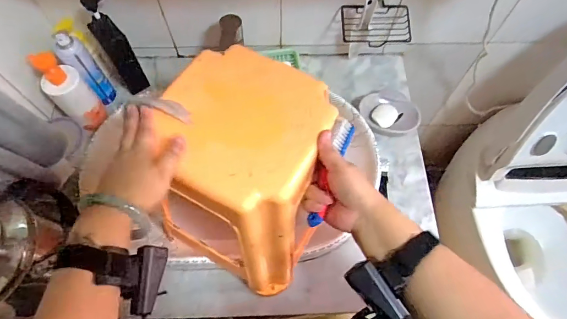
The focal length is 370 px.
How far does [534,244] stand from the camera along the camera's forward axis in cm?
132.6

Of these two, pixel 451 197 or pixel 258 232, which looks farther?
pixel 451 197

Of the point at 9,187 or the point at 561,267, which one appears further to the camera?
the point at 561,267

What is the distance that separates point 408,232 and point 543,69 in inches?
28.51

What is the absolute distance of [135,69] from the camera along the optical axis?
84.4cm

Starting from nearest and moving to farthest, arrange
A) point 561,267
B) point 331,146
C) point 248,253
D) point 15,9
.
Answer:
point 331,146 → point 248,253 → point 15,9 → point 561,267

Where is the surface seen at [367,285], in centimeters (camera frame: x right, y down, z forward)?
(9.1, 13.7, 40.3)

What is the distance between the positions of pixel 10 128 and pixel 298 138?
0.380m

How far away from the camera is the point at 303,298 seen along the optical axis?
700 mm

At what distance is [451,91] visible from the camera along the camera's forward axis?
1.147 m

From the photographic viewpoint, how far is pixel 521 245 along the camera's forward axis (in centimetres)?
138.0

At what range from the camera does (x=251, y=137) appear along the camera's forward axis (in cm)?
47.8

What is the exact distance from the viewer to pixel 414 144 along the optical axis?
0.822 meters

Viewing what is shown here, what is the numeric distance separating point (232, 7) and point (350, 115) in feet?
1.141

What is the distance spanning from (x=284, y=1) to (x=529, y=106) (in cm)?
62.9

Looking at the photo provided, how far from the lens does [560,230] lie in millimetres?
1199

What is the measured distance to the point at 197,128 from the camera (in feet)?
1.612

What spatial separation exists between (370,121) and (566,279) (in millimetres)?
972

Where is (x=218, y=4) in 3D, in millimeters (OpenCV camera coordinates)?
(-140, -336, 804)

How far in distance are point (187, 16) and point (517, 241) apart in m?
1.383

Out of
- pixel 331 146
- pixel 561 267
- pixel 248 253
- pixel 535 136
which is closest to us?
pixel 331 146

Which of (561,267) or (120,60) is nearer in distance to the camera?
(120,60)

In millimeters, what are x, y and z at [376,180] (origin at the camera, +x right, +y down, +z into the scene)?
(185, 42, 735)
